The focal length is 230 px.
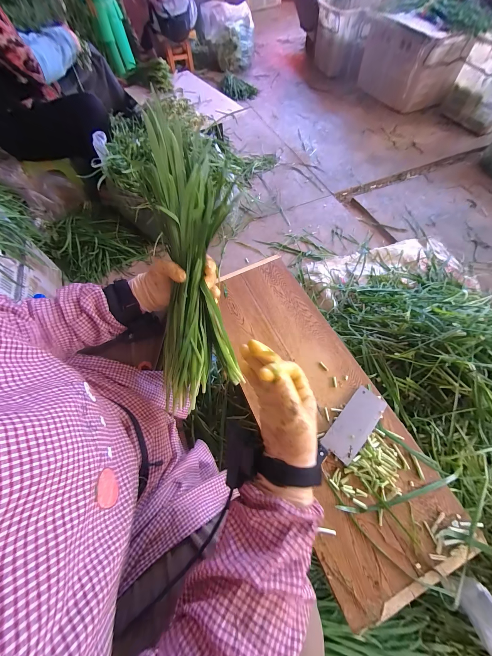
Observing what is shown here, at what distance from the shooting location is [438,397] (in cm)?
57.5

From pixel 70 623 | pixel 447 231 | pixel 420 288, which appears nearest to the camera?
pixel 70 623

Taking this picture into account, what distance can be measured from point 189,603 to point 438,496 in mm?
524

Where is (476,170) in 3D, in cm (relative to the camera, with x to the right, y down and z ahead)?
(137.1, -93.8, 134.0)

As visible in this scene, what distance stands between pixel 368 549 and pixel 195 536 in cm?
34.7

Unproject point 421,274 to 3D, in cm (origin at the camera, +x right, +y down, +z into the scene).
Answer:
(78.7, -24.2, 101.1)

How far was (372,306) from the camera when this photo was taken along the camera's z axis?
86.2 cm

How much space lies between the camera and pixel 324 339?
2.066 ft

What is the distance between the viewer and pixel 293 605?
0.22 m

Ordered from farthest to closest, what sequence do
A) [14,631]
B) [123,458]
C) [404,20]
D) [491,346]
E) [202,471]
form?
[404,20] → [491,346] → [202,471] → [123,458] → [14,631]

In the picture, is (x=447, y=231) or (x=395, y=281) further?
(x=447, y=231)

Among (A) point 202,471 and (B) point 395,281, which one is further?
(B) point 395,281

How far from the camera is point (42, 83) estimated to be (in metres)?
0.87

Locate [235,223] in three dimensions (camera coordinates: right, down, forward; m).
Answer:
(-0.057, -0.556, 1.200)

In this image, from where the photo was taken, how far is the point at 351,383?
0.57 meters

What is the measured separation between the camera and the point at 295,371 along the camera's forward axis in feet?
0.88

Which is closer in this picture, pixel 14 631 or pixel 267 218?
pixel 14 631

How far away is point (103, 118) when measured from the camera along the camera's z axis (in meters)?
0.97

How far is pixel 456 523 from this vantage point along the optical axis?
439 millimetres

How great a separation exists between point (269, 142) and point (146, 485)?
2.00 meters

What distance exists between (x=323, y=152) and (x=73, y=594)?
197.6 cm

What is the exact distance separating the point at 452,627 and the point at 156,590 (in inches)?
29.74

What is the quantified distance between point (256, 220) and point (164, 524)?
1272 mm
